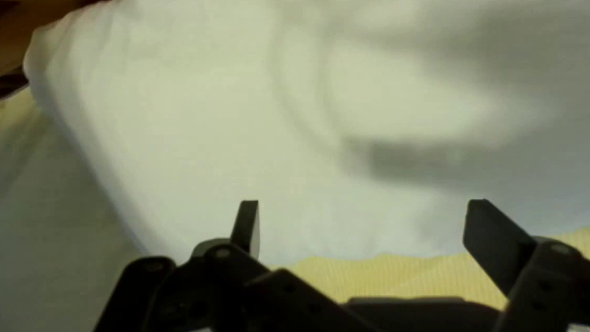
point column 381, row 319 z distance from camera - 91mm.
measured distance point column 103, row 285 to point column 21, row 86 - 409mm.
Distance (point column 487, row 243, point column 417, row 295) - 448mm.
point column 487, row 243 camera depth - 143mm.
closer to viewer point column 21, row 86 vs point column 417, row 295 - Point column 417, row 295.
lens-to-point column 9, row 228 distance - 829mm.
